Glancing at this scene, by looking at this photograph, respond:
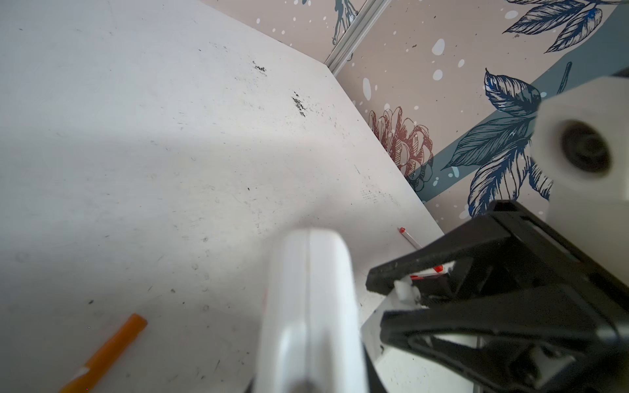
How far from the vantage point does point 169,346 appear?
0.134m

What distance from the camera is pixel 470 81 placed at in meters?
0.521

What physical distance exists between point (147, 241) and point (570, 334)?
22.5cm

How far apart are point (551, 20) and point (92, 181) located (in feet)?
2.428

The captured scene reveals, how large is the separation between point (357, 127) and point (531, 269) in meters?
0.502

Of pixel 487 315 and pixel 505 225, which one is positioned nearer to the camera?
pixel 487 315

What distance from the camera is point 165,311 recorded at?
14.1 centimetres

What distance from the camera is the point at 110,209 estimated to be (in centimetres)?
15.2

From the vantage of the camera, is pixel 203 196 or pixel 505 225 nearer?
pixel 505 225

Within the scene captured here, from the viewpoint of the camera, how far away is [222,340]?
0.152m

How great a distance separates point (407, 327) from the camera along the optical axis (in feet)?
0.341

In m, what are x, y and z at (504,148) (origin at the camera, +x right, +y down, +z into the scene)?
(0.432, -0.092, 0.500)

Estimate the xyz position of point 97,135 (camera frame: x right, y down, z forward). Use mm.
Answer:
(-168, -41, 172)

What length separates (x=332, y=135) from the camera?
445mm

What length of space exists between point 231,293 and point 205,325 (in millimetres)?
26

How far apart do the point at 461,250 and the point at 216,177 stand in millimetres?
207

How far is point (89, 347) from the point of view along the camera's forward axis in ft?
0.377

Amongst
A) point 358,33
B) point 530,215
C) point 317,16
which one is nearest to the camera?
point 530,215

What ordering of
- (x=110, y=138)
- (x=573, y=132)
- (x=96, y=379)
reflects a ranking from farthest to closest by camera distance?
(x=110, y=138)
(x=96, y=379)
(x=573, y=132)

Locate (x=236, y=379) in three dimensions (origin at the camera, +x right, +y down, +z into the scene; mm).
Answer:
(-50, 115, 145)

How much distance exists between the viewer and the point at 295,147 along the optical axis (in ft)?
1.103

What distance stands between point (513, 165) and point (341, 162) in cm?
40.8
